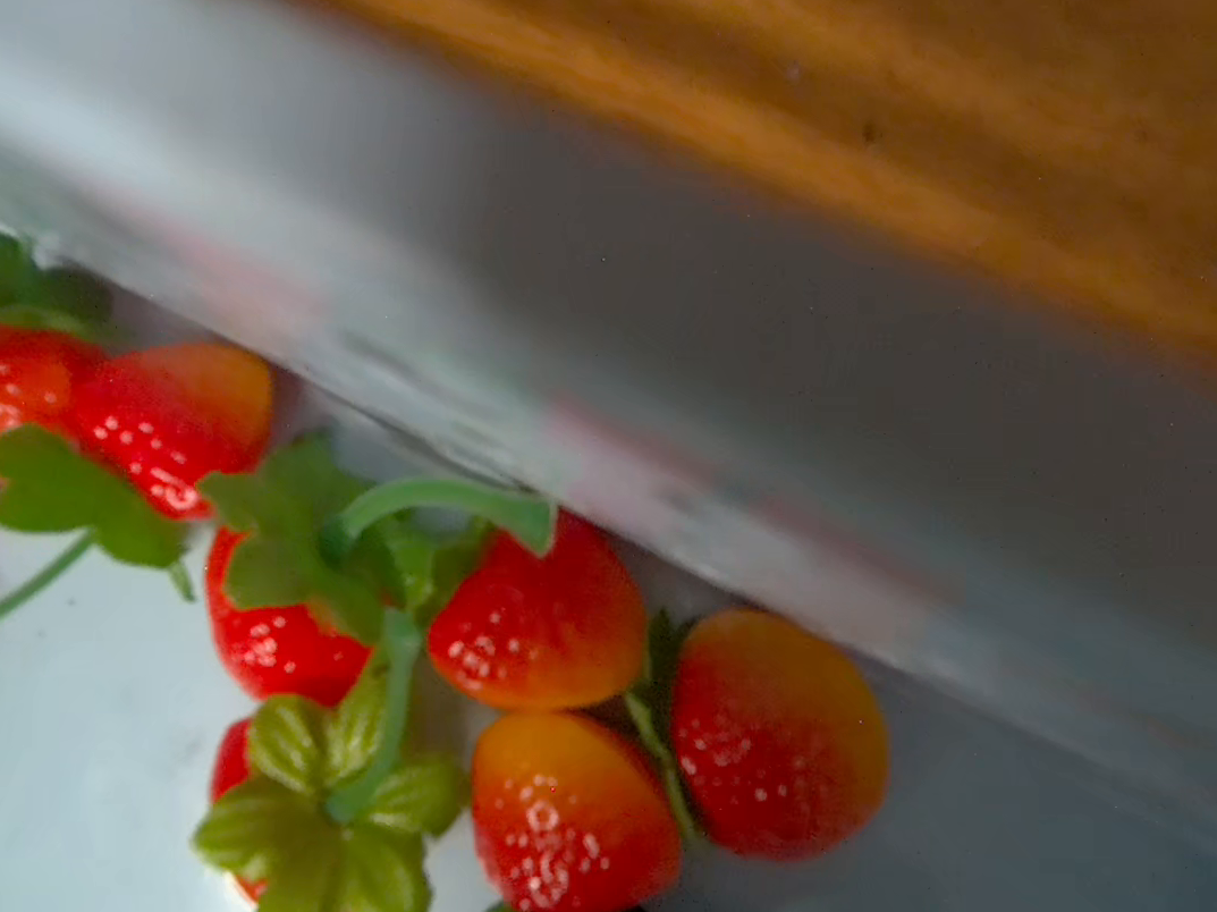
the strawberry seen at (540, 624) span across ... 2.2 cm.
